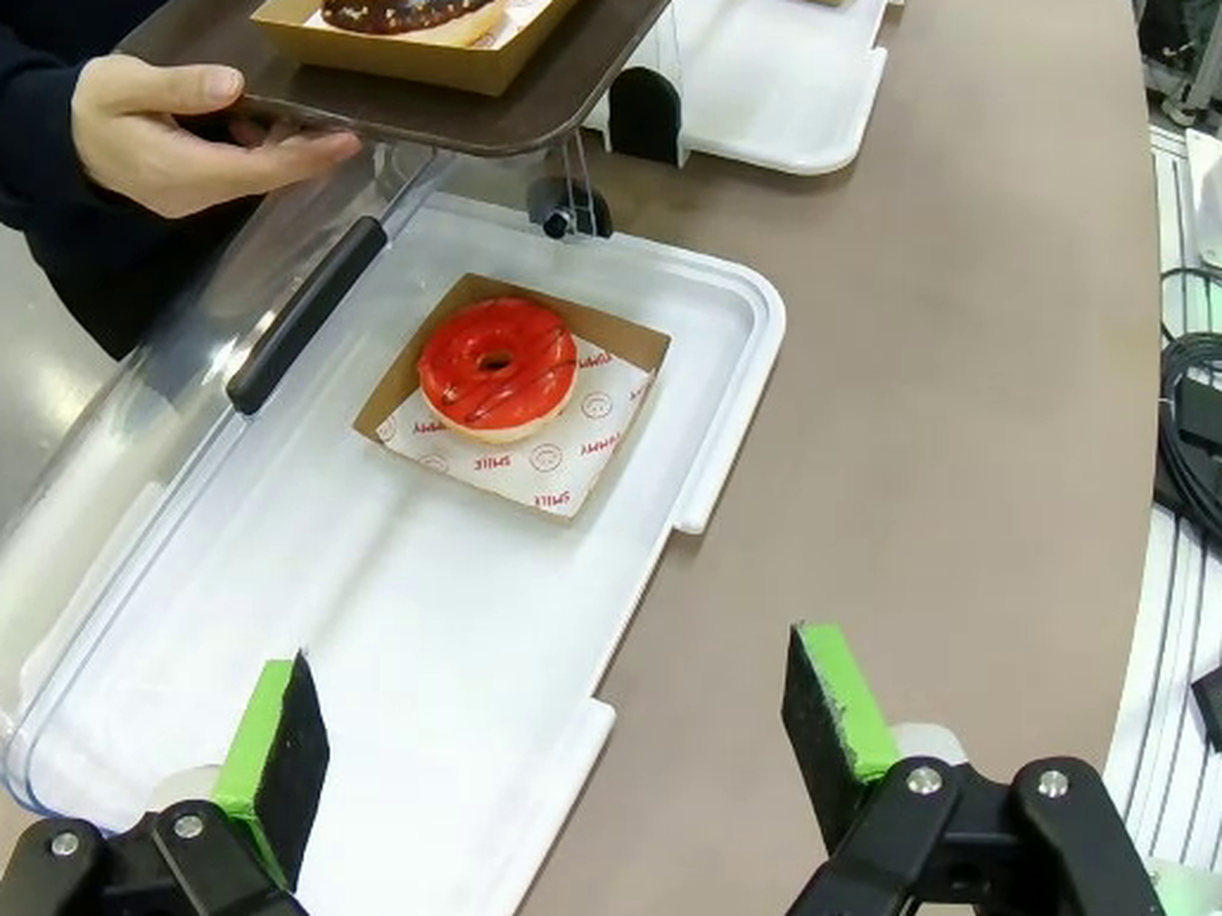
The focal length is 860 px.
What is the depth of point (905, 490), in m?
0.450
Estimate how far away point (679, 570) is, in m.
0.443
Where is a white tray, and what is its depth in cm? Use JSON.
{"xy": [461, 618], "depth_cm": 43.9}
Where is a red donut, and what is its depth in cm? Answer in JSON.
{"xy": [497, 369], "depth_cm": 49.4}
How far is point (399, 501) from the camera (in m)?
0.485
